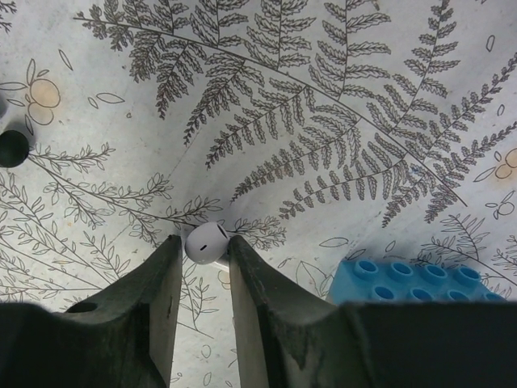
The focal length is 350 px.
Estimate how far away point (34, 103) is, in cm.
12.0
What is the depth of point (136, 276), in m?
0.096
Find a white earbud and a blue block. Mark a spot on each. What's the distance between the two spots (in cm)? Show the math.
White earbud: at (207, 242), depth ≈ 14.6 cm
Blue block: at (380, 282), depth ≈ 14.8 cm
Offset in the image plane ≈ 7.6 cm
Depth offset = 14.8 − 14.6 = 0.2 cm
Straight-line distance = √(offset in the image plane² + depth offset²) = √(7.6² + 0.2²) = 7.6 cm
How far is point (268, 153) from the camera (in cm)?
13.2
